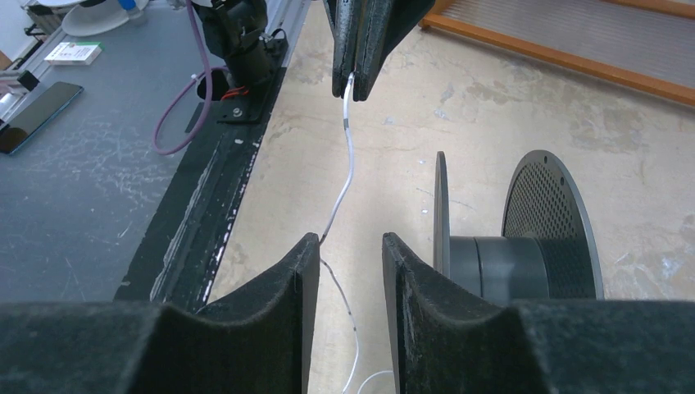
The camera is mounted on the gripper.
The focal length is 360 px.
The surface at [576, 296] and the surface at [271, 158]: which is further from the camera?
The surface at [271, 158].

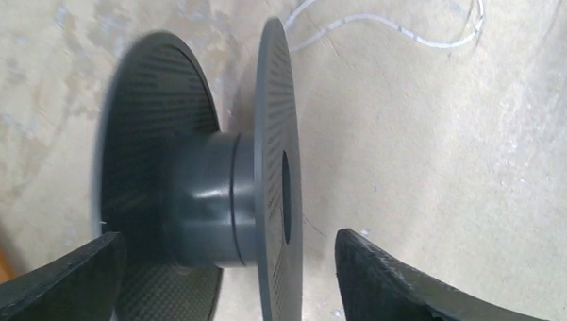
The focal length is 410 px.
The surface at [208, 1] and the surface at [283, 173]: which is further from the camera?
The surface at [208, 1].

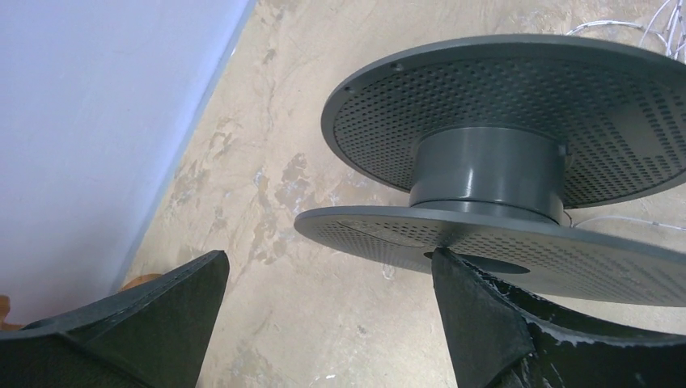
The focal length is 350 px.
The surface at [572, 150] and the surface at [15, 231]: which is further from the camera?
The surface at [15, 231].

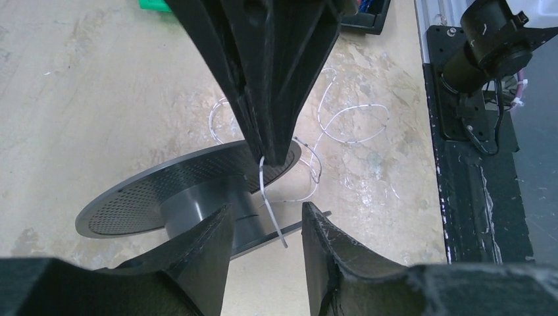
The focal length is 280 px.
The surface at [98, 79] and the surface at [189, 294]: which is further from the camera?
The surface at [98, 79].

